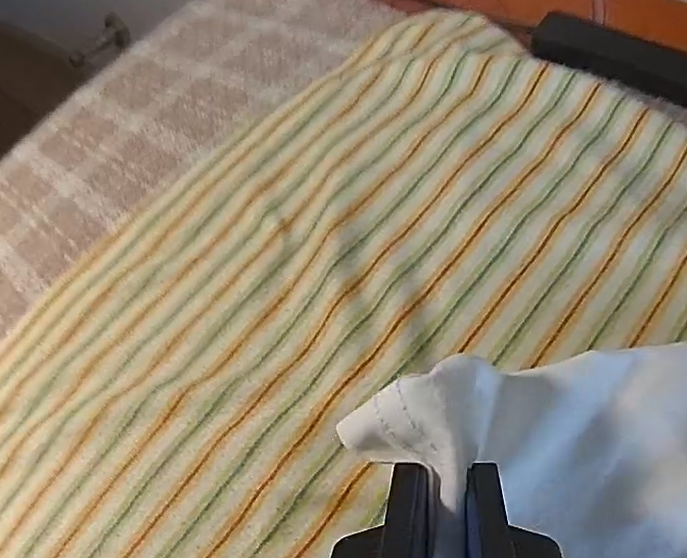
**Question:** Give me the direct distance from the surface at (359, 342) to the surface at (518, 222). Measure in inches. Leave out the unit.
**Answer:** 2

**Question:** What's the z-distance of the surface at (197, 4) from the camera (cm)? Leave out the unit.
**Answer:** 30

